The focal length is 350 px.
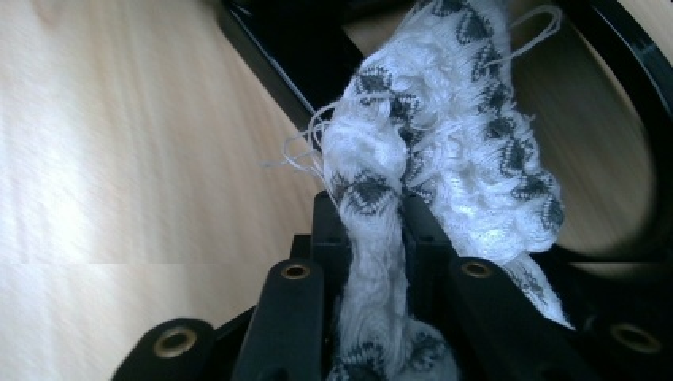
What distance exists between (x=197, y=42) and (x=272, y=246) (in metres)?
0.083

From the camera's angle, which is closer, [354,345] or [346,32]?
[354,345]

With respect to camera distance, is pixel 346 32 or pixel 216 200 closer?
pixel 216 200

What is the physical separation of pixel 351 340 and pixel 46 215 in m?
0.089

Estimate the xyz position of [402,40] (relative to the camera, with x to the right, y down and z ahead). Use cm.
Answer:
(2.0, -4.4, 10.0)

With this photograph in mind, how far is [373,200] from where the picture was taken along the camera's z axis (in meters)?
0.083

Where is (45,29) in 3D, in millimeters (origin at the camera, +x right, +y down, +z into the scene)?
(-95, -53, 112)

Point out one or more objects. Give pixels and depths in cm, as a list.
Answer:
- white patterned cloth [443, 150]: 10.1 cm

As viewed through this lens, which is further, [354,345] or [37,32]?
[37,32]

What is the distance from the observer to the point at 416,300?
0.081 metres

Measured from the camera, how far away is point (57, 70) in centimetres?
10.8

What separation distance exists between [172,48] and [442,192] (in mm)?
108

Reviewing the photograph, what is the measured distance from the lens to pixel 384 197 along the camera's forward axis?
0.085m

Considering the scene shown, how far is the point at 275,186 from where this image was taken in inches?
4.71

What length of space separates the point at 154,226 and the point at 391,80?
0.081 m

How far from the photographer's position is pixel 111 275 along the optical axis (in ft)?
0.307

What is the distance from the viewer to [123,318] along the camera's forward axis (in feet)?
0.299

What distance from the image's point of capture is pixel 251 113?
127 millimetres
